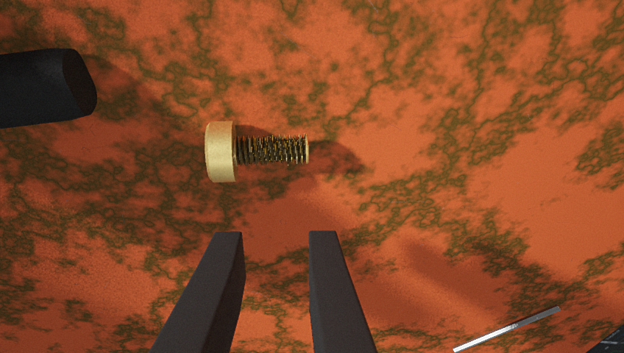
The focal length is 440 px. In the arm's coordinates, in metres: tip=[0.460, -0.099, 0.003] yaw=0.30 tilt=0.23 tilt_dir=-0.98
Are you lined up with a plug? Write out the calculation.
Plug: at (44, 87)
Spot straight below the gripper: (273, 149)
Offset right in the picture ≈ -0.068 m
Offset up in the picture ≈ 0.042 m
Picture right, in the arm's axes = (cos(yaw), sin(yaw)) = (cos(0.30), sin(0.30)) = (0.955, 0.296)
Picture up, in the arm's axes = (-sin(yaw), cos(yaw)) = (-0.296, 0.955)
Move = offset right × picture right + offset up × picture up = -0.068 × (0.955, 0.296) + 0.042 × (-0.296, 0.955) = (-0.077, 0.020) m
Target = tip + move = (0.460, -0.099) + (-0.077, 0.020) = (0.383, -0.079) m
Length of the move = √((-0.077)² + 0.020²) = 0.080 m
Lined up (within 0.02 m)? 0.080 ≥ 0.02, so no
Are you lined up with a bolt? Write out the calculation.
Bolt: at (245, 151)
Spot straight below the gripper: (273, 149)
Offset right in the picture ≈ -0.009 m
Offset up in the picture ≈ 0.011 m
Picture right, in the arm's axes = (cos(yaw), sin(yaw)) = (cos(0.30), sin(0.30)) = (0.955, 0.296)
Picture up, in the arm's axes = (-sin(yaw), cos(yaw)) = (-0.296, 0.955)
Move = offset right × picture right + offset up × picture up = -0.009 × (0.955, 0.296) + 0.011 × (-0.296, 0.955) = (-0.012, 0.008) m
Target = tip + move = (0.460, -0.099) + (-0.012, 0.008) = (0.448, -0.091) m
Length of the move = √((-0.012)² + 0.008²) = 0.014 m
Lined up (within 0.02 m)? 0.014 < 0.02, so yes
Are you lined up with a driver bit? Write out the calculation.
Driver bit: at (507, 328)
Spot straight below the gripper: (273, 149)
Offset right in the picture ≈ 0.146 m
Offset up in the picture ≈ -0.155 m
Picture right, in the arm's axes = (cos(yaw), sin(yaw)) = (cos(0.30), sin(0.30)) = (0.955, 0.296)
Picture up, in the arm's axes = (-sin(yaw), cos(yaw)) = (-0.296, 0.955)
Move = offset right × picture right + offset up × picture up = 0.146 × (0.955, 0.296) + (-0.155) × (-0.296, 0.955) = (0.185, -0.105) m
Target = tip + move = (0.460, -0.099) + (0.185, -0.105) = (0.645, -0.204) m
Length of the move = √(0.185² + (-0.105)²) = 0.213 m
Lined up (within 0.02 m)? 0.213 ≥ 0.02, so no
